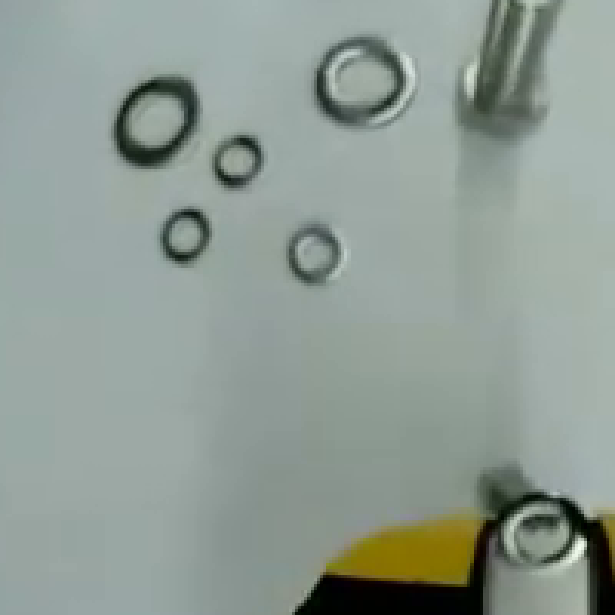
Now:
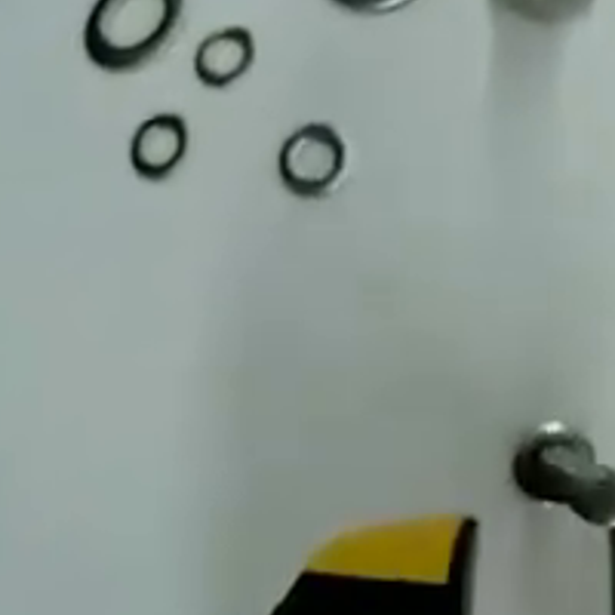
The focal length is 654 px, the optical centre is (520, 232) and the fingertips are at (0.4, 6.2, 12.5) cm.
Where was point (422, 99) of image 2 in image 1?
[404, 206]
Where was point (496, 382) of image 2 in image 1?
[462, 437]
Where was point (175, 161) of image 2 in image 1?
[199, 250]
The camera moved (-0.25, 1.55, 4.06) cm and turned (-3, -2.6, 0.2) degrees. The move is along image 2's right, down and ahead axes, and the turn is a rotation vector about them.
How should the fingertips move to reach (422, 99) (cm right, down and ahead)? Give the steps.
In image 1: (404, 206)
Lens distortion: small
Corrected for the turn = (404, 206) rotated by (3, 2.6, -0.2) degrees = (434, 172)
Shift in y = 172 - 99 = 73 px
Pixels from centre = 172 - 232 = -60 px
Depth = (focal length · move down - pixels from centre · move ahead) / shift = (654 · 1.55 - (-60) · 4.06) / 73 = (1013.7 - (-243.6)) / 73 = 1257.3 / 73 = 17.2 cm
Right of the camera = (x - centre x) · depth / focal length = (422 - 520) · 17.2 / 654 = -2.6 cm
Down from the camera = (y - centre y) · depth / focal length = (99 - 232) · 17.2 / 654 = -3.5 cm
Offset = (right, down, depth) - fingertips = (-2.6, -3.5, 17.2) - (0.4, 6.2, 12.5) = (-3.0, -9.7, 4.7) cm
Would the fingertips close on that exact spot? no
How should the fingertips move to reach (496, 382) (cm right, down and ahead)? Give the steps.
In image 1: (462, 437)
Lens distortion: too large to triangulate
Depth ≈ 15.2 cm
Right of the camera = (x - centre x) · depth / focal length = (496 - 520) · 15.2 / 654 = -0.6 cm
Down from the camera = (y - centre y) · depth / focal length = (382 - 232) · 15.2 / 654 = 3.5 cm
Offset = (right, down, depth) - fingertips = (-0.6, 3.5, 15.2) - (0.4, 6.2, 12.5) = (-1.0, -2.7, 2.7) cm
Would the fingertips close on that exact spot? no
